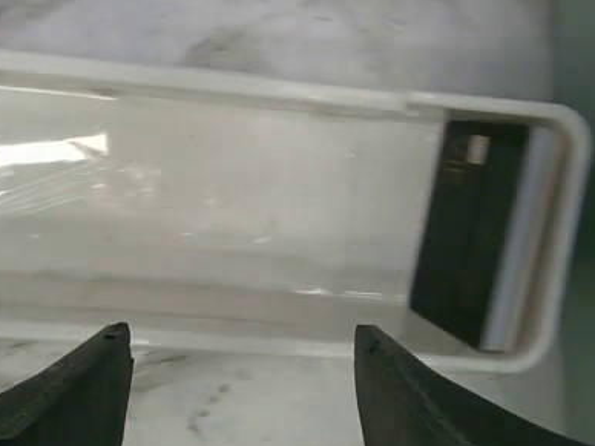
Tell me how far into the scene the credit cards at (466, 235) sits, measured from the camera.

Roughly 25 centimeters from the viewpoint.

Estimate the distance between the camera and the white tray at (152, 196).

The camera is 26 centimeters from the white tray at (152, 196).

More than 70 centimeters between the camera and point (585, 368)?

no

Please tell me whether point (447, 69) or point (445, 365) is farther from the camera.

That's point (447, 69).

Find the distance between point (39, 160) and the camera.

Somewhere near 25 centimeters.

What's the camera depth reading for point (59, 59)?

19 centimeters.

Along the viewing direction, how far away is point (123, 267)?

Roughly 27 centimeters.

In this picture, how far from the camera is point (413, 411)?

About 9 centimeters from the camera.

